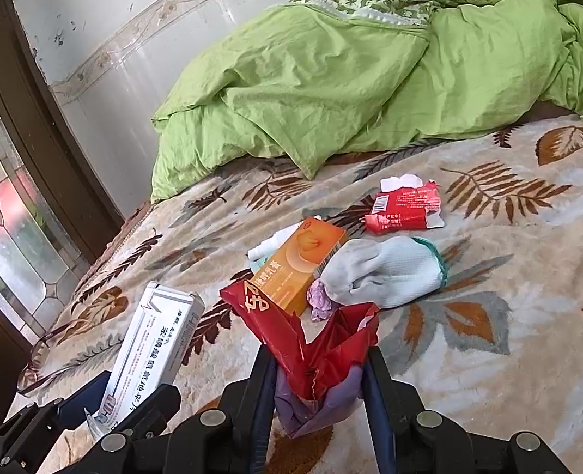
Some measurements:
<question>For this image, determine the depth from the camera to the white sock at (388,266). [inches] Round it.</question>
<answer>Approximately 10 in.</answer>
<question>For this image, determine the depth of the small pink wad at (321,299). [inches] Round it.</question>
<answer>Approximately 11 in.</answer>
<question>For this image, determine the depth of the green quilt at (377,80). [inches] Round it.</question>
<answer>Approximately 20 in.</answer>
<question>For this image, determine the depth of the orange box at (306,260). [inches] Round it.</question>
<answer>Approximately 12 in.</answer>
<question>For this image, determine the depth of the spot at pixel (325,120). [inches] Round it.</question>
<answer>Approximately 21 in.</answer>
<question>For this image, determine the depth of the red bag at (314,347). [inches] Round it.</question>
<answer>Approximately 4 in.</answer>
